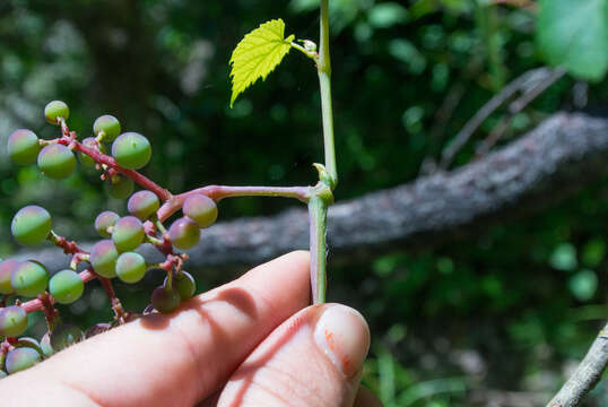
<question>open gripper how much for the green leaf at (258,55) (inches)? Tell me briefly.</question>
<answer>0.4 in or so.</answer>
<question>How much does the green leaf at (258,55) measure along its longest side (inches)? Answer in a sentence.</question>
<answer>I make the green leaf at (258,55) about 0.9 in.</answer>
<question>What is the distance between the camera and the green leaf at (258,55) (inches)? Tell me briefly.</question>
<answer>Looks like 8.5 in.</answer>
